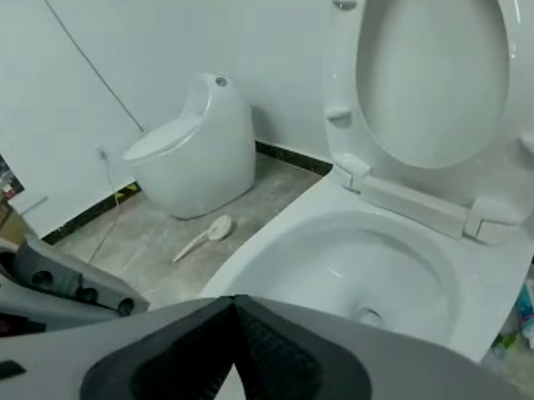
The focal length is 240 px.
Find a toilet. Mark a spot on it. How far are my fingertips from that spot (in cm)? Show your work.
Where the fingertips would meet: pixel (220, 290), depth ≈ 10.7 cm
Toilet: pixel (191, 164), depth ≈ 105.1 cm
Ahead = object depth - fingertip depth = 105.1 - 10.7 = 94.4 cm
Right of the fingertips ≈ -18.9 cm
Down from the fingertips ≈ -11.8 cm
Straight-line distance = √(ahead² + right² + down²) = √(94.4² + (-18.9)² + (-11.8)²) = 97.0 cm
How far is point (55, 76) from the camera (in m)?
1.316
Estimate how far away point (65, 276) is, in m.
0.121
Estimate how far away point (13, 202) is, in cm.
140.2
